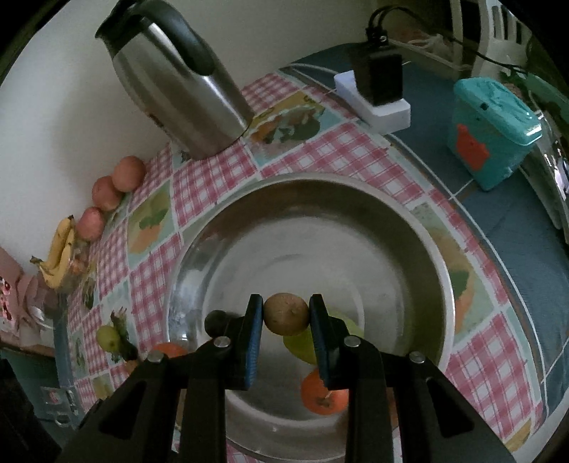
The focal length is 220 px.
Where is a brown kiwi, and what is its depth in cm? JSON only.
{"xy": [285, 311], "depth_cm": 11.1}
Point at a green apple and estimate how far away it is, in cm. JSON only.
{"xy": [299, 344], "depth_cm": 12.9}
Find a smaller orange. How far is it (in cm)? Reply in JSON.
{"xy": [320, 401], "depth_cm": 10.9}
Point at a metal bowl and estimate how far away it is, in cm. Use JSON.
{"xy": [303, 235], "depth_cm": 18.5}
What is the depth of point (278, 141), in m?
0.239
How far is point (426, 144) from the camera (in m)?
0.174
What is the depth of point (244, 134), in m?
0.273
